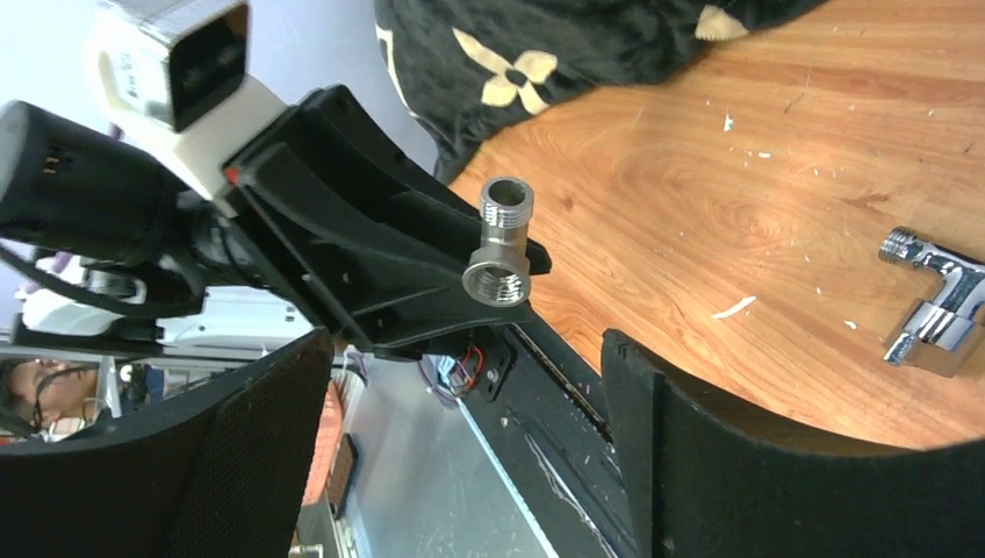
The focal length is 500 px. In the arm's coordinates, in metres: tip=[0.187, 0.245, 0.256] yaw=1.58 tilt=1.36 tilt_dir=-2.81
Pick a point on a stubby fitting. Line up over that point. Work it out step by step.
Stubby fitting: pixel (497, 272)
Spot straight below the gripper: (837, 388)
Gap right in the image ~ -0.021 m
Gap up in the image ~ 0.031 m
Image right, in the arm's axes = (cos(yaw), sin(yaw)) = (cos(1.58), sin(1.58)) = (-0.009, 1.000)
Image up, in the arm's axes = (-sin(yaw), cos(yaw)) = (-1.000, -0.009)
Move = gap right * image right + gap up * image up = -0.021 * (-0.009, 1.000) + 0.031 * (-1.000, -0.009) = (-0.031, -0.021) m
New position = tip + move = (0.187, 0.245) + (-0.031, -0.021) = (0.156, 0.224) m
Distance to move = sqrt((-0.031)**2 + (-0.021)**2) = 0.037 m
Lined up before the move (within 0.02 m)? 0.037 >= 0.02, so no
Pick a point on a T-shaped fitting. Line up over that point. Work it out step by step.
T-shaped fitting: pixel (932, 343)
Spot straight below the gripper: (837, 388)
Gap right in the image ~ 0.054 m
Gap up in the image ~ 0.014 m
Image right, in the arm's axes = (cos(yaw), sin(yaw)) = (cos(1.58), sin(1.58)) = (-0.009, 1.000)
Image up, in the arm's axes = (-sin(yaw), cos(yaw)) = (-1.000, -0.009)
Move = gap right * image right + gap up * image up = 0.054 * (-0.009, 1.000) + 0.014 * (-1.000, -0.009) = (-0.014, 0.054) m
New position = tip + move = (0.187, 0.245) + (-0.014, 0.054) = (0.173, 0.299) m
Distance to move = sqrt((-0.014)**2 + 0.054**2) = 0.056 m
Lined up before the move (within 0.02 m)? 0.056 >= 0.02, so no
